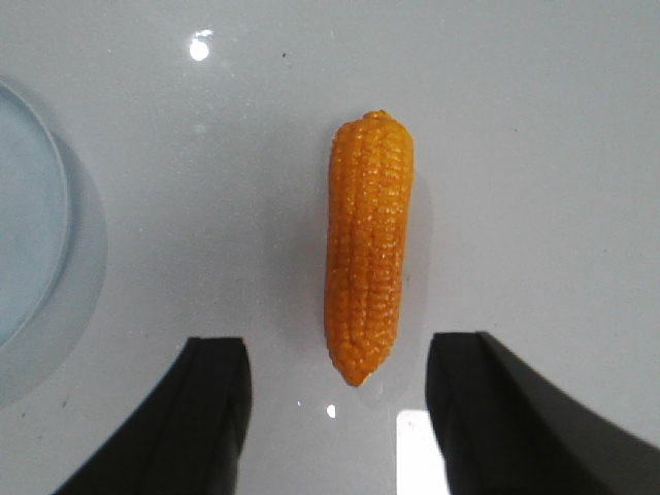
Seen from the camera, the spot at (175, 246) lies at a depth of 29.1 cm.
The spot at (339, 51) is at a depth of 30.4 cm.
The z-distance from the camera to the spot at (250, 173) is 29.5 cm.
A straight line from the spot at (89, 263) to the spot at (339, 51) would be 19.1 cm long.
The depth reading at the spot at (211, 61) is 30.6 cm.
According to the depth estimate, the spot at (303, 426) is 27.6 cm from the camera.
